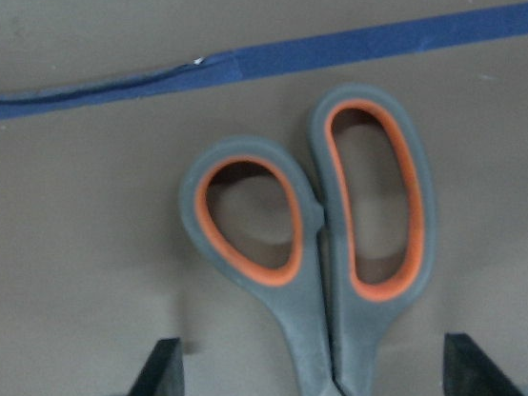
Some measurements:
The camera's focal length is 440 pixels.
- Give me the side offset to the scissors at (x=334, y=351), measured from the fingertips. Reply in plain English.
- Should be 7 millimeters to the right.
